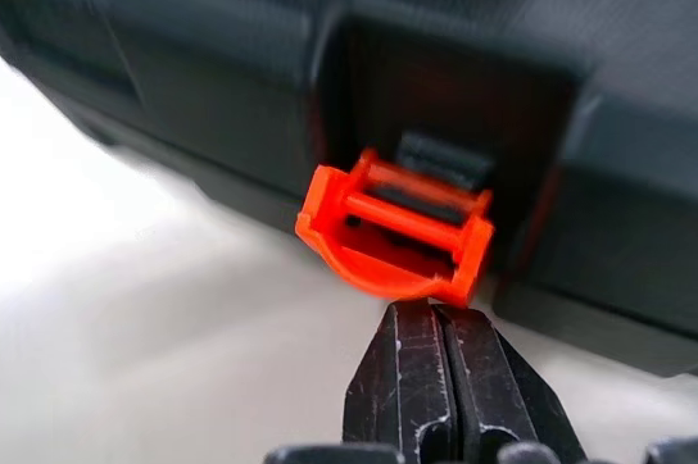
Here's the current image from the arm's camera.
[INFO] width of the small orange latch in scene (cm): 1.9
[INFO] the small orange latch distance from lens (cm): 8.3
[INFO] the small orange latch length (cm): 2.8
